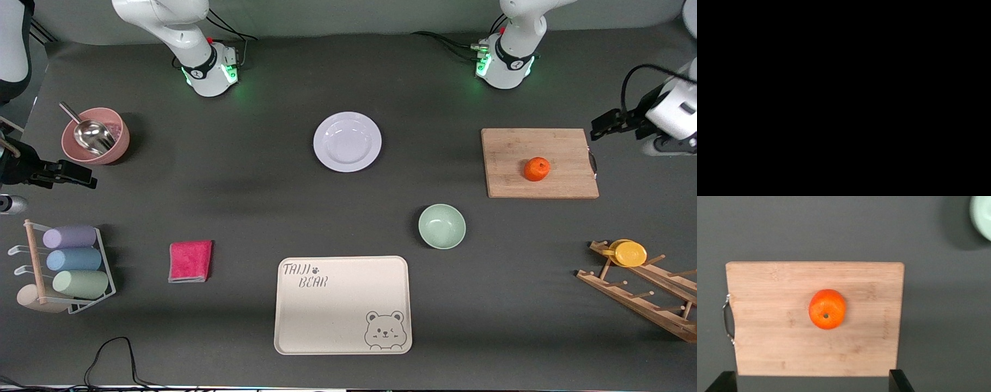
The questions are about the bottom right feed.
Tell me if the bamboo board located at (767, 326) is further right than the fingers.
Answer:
No.
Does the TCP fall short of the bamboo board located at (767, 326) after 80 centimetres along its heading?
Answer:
No.
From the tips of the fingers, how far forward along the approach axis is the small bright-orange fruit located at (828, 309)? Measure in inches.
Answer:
11.1 inches.
